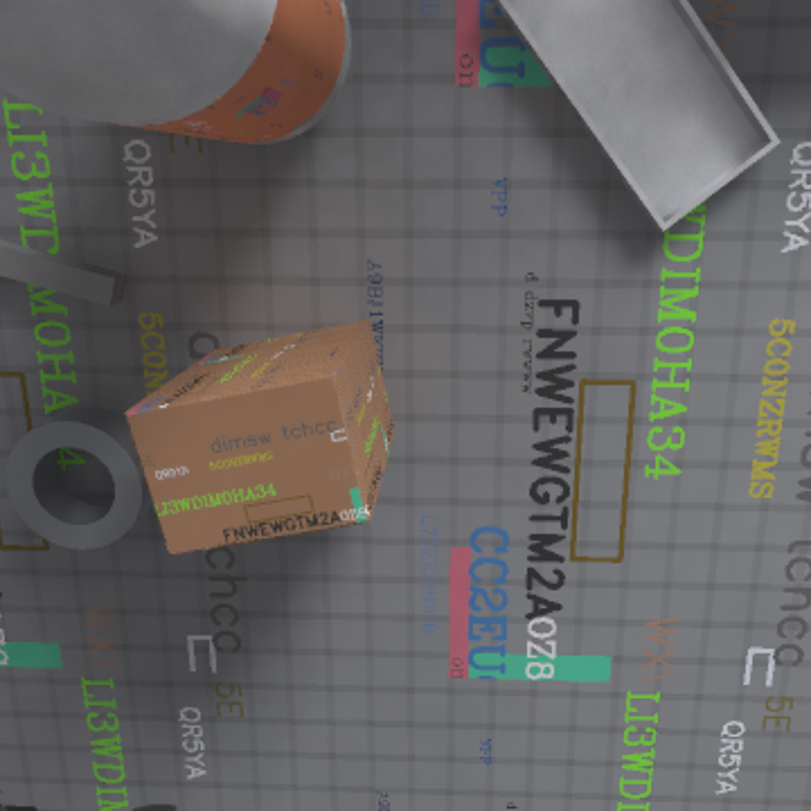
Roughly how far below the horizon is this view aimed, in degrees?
73 deg
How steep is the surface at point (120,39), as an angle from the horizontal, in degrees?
60 deg
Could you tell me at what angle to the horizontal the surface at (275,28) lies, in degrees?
90 deg
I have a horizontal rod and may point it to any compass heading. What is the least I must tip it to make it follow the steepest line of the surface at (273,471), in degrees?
0 deg
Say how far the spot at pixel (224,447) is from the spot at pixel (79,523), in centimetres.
12.1 centimeters
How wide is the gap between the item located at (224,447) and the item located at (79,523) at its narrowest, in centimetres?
3.5 centimeters
